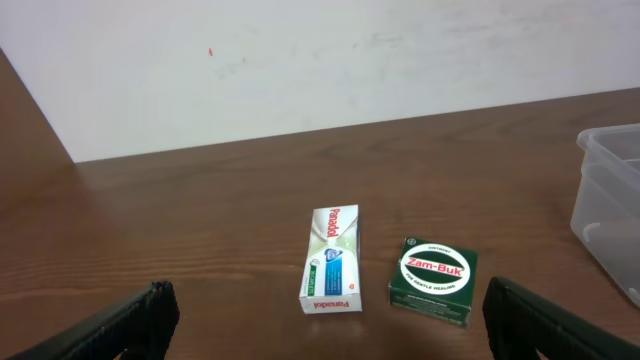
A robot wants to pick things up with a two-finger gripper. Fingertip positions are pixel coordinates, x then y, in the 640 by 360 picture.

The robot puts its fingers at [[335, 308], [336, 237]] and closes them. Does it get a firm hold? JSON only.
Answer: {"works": false, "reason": "too_narrow"}

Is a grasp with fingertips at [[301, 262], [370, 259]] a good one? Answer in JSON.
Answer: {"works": true}

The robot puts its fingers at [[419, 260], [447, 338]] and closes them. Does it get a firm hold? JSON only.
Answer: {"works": false, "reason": "finger_hits_object"}

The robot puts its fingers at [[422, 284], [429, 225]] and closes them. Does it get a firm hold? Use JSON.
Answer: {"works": false, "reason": "finger_hits_object"}

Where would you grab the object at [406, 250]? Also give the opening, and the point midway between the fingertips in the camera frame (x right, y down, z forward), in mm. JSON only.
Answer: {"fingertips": [[387, 270], [488, 294]], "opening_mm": 84, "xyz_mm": [98, 88, 282]}

